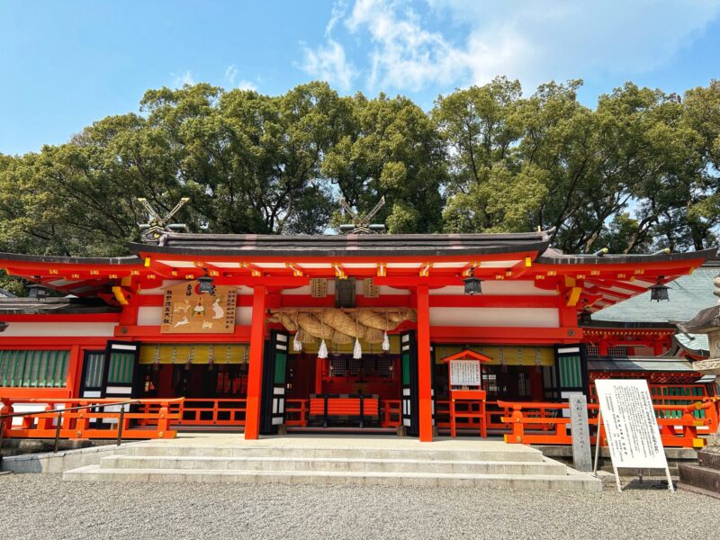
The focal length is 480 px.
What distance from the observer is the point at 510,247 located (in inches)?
360

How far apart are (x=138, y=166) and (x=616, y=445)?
25.7m

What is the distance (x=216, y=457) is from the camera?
8.26 metres

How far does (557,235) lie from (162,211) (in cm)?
2365

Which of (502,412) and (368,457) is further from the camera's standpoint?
(502,412)

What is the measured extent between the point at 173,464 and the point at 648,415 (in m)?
7.95

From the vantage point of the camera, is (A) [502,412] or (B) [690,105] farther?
(B) [690,105]

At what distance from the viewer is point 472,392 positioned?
10.7 m

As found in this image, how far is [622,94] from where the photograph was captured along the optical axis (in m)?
27.4

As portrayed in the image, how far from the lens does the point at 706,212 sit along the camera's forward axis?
2603cm

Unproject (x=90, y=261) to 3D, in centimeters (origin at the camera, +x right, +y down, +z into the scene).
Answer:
(-586, -19, 1041)

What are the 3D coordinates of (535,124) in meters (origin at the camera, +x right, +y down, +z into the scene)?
(9.99, -8.25, 27.17)

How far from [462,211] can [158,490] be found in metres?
22.0

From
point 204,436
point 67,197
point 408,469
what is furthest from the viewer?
point 67,197

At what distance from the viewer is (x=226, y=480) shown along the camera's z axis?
758cm

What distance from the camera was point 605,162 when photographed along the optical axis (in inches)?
1079

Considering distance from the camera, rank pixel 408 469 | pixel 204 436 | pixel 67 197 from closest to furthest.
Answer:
pixel 408 469, pixel 204 436, pixel 67 197

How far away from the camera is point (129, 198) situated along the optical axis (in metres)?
26.6

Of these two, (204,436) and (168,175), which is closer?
(204,436)

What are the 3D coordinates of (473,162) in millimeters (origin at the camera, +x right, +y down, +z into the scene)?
(6827, -6449, 28703)

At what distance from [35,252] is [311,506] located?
2538 centimetres

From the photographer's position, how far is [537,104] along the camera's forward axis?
2897cm

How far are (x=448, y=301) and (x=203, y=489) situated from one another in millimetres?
6676
